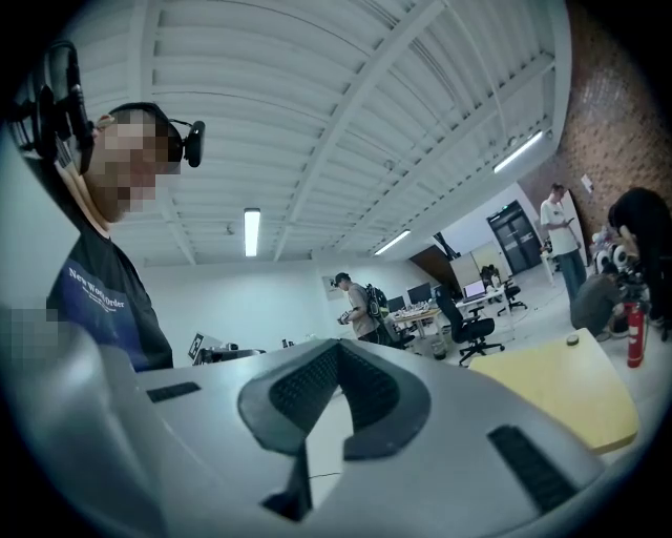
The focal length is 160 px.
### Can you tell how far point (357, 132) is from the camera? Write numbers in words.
One hundred forty-two centimetres.

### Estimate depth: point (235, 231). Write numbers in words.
Two hundred forty centimetres.

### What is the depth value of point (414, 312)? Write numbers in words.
Two hundred ninety-eight centimetres.

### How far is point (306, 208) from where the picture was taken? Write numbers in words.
Two hundred forty-four centimetres.

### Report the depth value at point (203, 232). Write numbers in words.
Two hundred thirteen centimetres.

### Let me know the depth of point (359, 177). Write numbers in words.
Two hundred eight centimetres.

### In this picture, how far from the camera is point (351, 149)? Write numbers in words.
One hundred sixty-two centimetres.

